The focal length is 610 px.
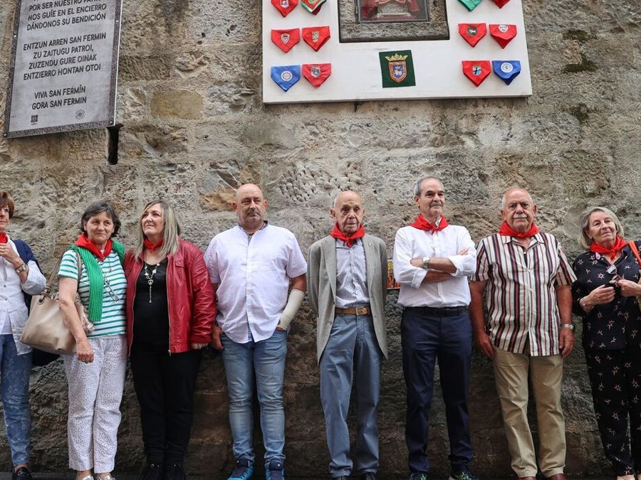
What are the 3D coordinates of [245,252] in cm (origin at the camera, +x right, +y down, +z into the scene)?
(-42, 7, 340)

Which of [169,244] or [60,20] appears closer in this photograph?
[169,244]

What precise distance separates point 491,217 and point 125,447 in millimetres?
2613

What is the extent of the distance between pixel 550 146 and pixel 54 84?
3.28 metres

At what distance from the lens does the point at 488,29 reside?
3.97 metres

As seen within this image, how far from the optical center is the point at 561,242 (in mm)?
3773

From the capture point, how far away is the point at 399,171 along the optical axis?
3866 mm

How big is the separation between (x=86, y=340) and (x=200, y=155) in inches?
56.3

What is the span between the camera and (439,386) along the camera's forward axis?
11.9 feet

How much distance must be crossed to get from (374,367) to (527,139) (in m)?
1.82

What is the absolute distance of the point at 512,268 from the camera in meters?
3.30

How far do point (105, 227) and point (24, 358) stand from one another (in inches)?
31.9

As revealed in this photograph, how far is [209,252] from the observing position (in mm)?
3499

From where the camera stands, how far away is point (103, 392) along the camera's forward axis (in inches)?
123

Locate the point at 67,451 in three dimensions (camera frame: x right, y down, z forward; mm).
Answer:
(-1496, 1254, 3625)

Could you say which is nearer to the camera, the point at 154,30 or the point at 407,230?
the point at 407,230

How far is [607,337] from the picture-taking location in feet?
10.5

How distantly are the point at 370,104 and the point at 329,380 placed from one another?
1822 millimetres

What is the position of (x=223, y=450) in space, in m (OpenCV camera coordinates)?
(-0.57, 1.24, 3.59)

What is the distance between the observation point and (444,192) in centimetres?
384

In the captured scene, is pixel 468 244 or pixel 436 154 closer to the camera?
pixel 468 244
